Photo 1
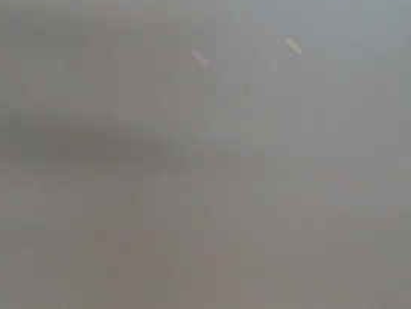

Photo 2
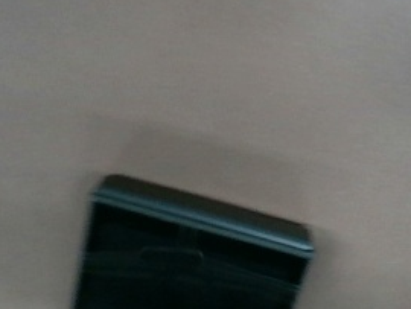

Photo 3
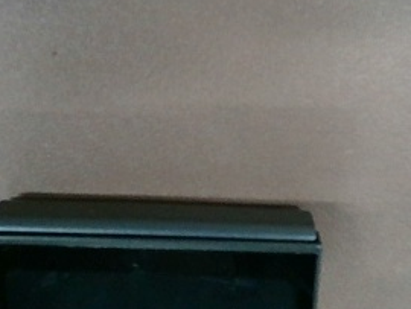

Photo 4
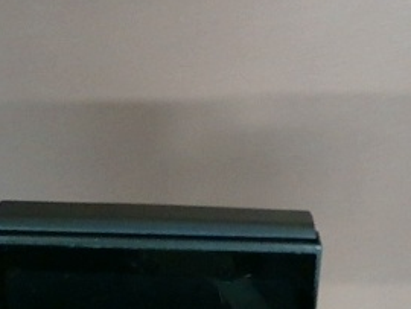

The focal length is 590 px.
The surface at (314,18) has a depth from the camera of 182 mm.
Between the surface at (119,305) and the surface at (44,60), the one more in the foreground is the surface at (119,305).
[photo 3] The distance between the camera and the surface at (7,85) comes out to 122 mm.
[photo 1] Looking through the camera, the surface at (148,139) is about 522 mm away.
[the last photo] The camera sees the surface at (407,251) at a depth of 234 mm.
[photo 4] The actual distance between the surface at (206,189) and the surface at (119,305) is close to 100 mm.
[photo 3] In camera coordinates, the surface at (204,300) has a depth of 120 mm.
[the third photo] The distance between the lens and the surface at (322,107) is 120 mm.
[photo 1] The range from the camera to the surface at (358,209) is 538 mm.
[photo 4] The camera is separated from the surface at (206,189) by 218 mm.
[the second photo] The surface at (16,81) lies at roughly 187 mm from the camera.
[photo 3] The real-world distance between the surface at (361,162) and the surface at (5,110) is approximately 76 mm.
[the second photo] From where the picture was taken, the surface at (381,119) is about 178 mm away.
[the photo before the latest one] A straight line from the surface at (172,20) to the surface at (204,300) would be 56 mm long.
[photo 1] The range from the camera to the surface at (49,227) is 547 mm.
